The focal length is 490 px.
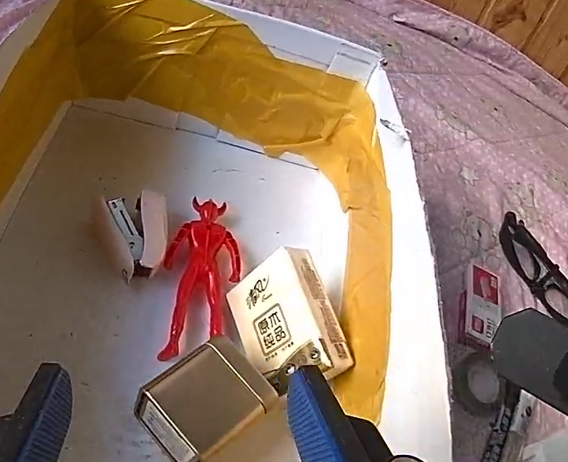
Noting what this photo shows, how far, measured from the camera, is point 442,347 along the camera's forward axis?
0.588 feet

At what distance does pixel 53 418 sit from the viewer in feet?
0.298

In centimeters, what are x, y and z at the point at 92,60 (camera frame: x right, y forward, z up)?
(-13.8, 32.5, 13.0)

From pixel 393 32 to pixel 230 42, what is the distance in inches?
15.63

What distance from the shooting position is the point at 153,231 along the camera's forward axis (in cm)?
28.7

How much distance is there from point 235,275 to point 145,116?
0.513 feet

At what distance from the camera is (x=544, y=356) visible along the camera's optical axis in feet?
0.346

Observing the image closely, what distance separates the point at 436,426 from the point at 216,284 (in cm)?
16.7

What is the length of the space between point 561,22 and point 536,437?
2.040 feet

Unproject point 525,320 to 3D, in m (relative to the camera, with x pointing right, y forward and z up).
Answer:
(0.062, 0.111, -0.021)

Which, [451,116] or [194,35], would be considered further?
[451,116]

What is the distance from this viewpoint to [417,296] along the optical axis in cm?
20.9

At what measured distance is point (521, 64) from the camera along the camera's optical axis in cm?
68.9

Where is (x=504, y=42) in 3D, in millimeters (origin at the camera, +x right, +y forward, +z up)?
(365, 674, 294)

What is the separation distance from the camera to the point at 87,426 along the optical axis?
0.226 m

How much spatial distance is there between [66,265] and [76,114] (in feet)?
0.451

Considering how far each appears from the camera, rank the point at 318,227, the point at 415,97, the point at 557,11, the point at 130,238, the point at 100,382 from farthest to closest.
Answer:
the point at 557,11 → the point at 415,97 → the point at 318,227 → the point at 130,238 → the point at 100,382

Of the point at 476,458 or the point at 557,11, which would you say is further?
the point at 557,11

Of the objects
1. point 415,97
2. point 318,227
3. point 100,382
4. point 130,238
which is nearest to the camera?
point 100,382

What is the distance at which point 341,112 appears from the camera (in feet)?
1.179

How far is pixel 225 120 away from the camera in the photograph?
37.2 centimetres

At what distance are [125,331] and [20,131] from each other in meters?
0.143

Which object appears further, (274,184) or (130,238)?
(274,184)
